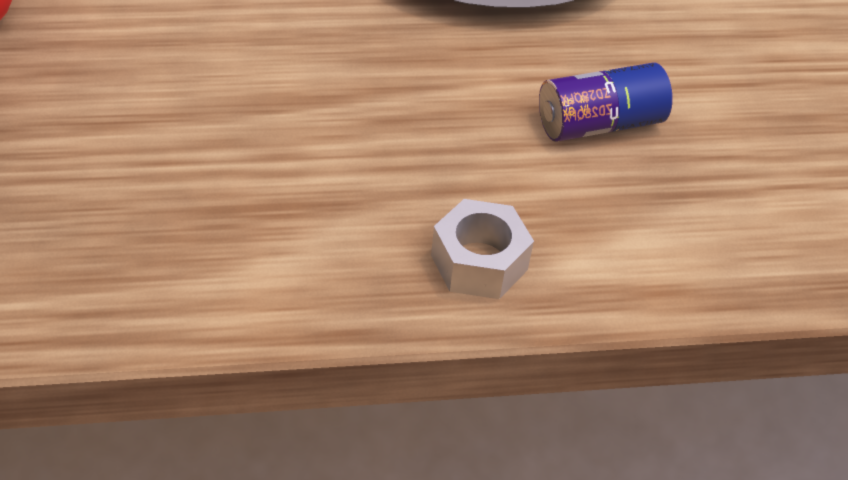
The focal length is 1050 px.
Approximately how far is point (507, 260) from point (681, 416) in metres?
0.764

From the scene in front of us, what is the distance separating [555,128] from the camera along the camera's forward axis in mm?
437

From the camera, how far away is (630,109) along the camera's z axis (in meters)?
0.435

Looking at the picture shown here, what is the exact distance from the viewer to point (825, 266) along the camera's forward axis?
1.340 ft

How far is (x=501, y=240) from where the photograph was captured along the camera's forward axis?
39.8cm

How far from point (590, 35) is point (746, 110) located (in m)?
0.081

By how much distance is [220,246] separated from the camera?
1.299 ft

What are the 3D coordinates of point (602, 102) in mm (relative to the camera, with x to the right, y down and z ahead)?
(73, -56, 431)

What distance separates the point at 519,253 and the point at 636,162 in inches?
3.52

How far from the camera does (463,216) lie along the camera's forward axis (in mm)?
391

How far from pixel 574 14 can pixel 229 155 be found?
186 millimetres

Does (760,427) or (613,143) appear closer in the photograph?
(613,143)

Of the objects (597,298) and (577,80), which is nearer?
(597,298)

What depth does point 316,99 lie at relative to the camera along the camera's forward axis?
45.4 centimetres

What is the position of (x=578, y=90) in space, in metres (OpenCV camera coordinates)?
(0.063, -0.061, 0.429)

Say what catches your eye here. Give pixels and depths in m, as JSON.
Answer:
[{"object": "battery", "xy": [605, 101], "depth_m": 0.431}]

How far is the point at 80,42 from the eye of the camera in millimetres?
469

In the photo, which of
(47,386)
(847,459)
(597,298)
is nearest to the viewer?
(47,386)
